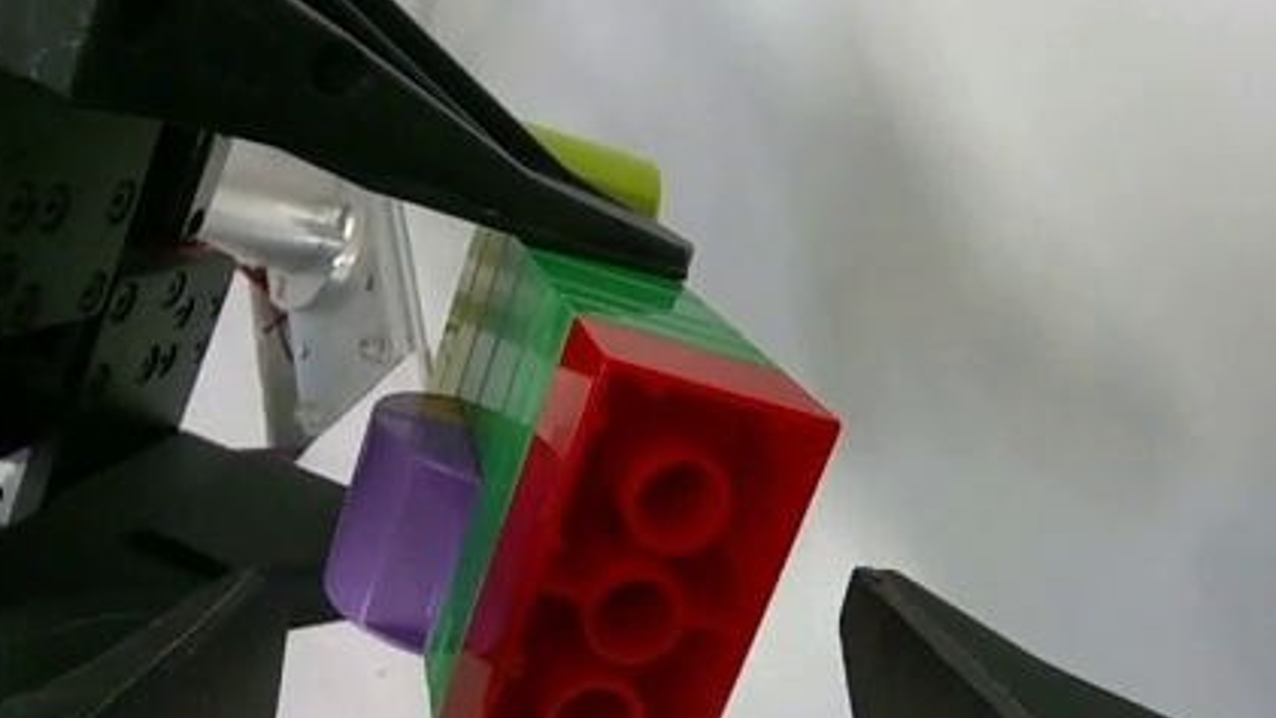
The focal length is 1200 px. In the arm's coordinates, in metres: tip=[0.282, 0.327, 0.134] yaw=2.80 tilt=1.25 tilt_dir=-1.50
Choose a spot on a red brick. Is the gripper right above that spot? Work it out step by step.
Red brick: at (653, 507)
Where the gripper would land: (560, 600)
Error right in the picture: about 0.012 m
Error up in the picture: about 0.010 m
Picture right, in the arm's axes = (cos(yaw), sin(yaw)) = (cos(2.80), sin(2.80)) = (-0.942, 0.335)
Picture up, in the arm's axes = (-sin(yaw), cos(yaw)) = (-0.335, -0.942)
Move = error right * picture right + error up * picture up = 0.012 * (-0.942, 0.335) + 0.010 * (-0.335, -0.942) = (-0.015, -0.005) m
Goal = tip + move = (0.282, 0.327) + (-0.015, -0.005) = (0.267, 0.322) m
Length of the move = sqrt((-0.015)^2 + (-0.005)^2) = 0.016 m
Lined up (within 0.02 m)? 0.016 < 0.02, so yes
